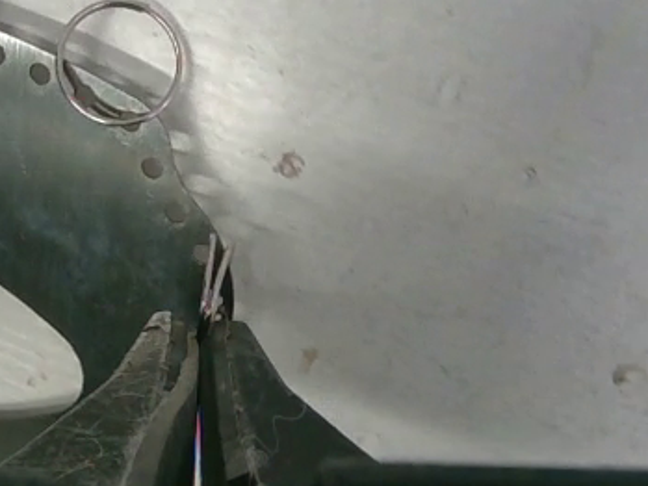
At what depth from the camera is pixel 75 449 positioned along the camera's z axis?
8.0 centimetres

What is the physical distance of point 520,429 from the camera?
0.571ft

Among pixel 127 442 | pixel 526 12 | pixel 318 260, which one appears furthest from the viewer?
pixel 318 260

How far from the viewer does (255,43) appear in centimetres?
14.7

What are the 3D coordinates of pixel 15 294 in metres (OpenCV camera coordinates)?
(-0.068, 0.011, 0.171)

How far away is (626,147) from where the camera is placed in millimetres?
149

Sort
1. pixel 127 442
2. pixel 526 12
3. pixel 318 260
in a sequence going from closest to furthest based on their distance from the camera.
pixel 127 442, pixel 526 12, pixel 318 260

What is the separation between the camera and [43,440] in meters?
0.084

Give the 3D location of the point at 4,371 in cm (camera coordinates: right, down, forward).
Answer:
(-7.5, 3.0, 18.1)

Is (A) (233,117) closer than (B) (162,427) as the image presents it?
No

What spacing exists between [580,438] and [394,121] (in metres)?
0.077

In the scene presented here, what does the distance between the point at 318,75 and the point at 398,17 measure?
0.057 ft

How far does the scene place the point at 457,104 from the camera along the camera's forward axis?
0.149 m

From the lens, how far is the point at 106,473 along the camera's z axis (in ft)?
0.242

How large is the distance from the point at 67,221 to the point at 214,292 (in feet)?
0.111

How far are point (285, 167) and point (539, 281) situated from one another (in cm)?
5.3

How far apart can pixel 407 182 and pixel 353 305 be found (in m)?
0.028

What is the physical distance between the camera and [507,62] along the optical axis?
0.476 feet

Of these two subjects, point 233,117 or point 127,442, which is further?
point 233,117

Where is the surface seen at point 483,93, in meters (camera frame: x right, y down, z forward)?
(0.028, -0.027, 0.148)

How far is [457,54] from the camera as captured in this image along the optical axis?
0.477ft

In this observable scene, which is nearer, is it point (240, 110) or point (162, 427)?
point (162, 427)
